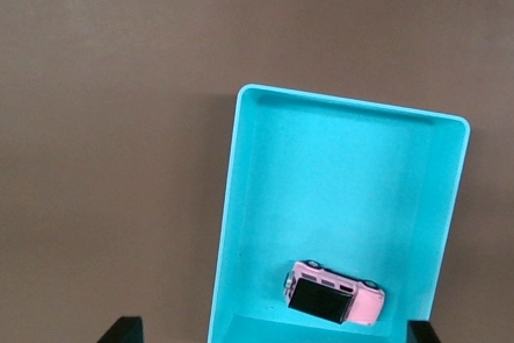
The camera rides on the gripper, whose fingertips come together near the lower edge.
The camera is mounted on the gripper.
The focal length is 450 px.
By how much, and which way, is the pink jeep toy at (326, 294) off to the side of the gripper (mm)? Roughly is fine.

right 37

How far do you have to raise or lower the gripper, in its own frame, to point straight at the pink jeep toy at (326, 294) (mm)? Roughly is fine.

down 138

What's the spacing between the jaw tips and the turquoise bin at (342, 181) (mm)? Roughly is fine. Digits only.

405

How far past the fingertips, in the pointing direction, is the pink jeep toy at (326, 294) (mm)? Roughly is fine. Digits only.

362

